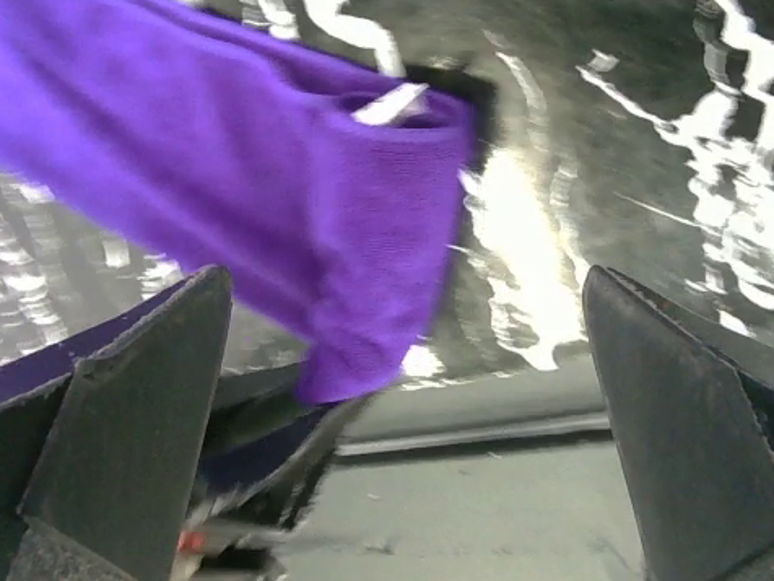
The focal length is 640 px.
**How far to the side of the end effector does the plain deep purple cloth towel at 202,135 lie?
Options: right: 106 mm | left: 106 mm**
left: 106 mm

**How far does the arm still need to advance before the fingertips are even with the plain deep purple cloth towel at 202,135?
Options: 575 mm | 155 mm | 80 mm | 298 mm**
155 mm

